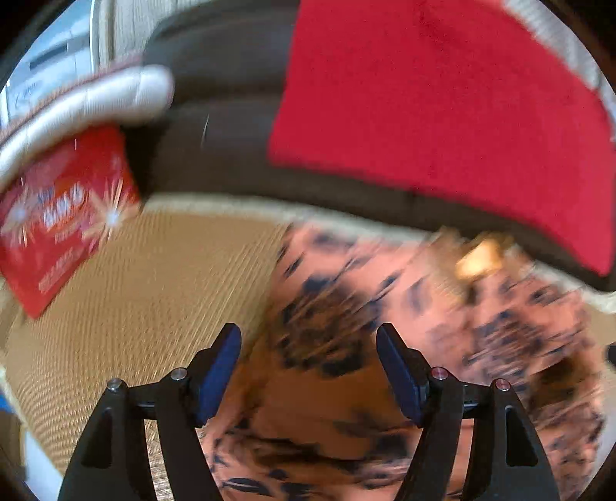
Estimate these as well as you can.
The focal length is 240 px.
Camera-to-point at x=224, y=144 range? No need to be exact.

Approximately 30 cm

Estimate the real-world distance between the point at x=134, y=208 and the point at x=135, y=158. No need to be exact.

Approximately 9 cm

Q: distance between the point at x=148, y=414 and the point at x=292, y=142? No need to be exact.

Approximately 32 cm

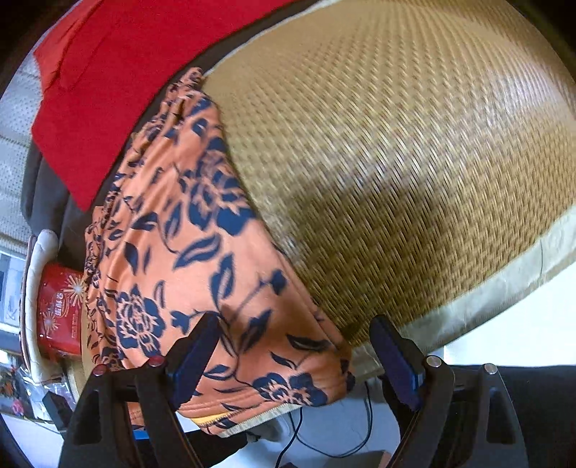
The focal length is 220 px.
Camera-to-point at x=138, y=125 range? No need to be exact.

Approximately 37 cm

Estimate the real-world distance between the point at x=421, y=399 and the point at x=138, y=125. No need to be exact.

Approximately 62 cm

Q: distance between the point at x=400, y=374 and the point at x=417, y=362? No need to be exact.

Approximately 1 cm

